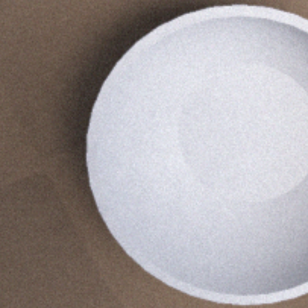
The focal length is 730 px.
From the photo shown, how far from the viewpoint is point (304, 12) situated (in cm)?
22.1

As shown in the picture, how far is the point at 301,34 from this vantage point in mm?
201

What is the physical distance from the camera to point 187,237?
0.770 ft

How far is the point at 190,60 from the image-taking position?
223 mm

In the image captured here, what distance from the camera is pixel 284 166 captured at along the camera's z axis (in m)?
0.234

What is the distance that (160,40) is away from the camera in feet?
0.663

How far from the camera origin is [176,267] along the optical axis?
0.742ft

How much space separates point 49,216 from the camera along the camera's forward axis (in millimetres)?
260
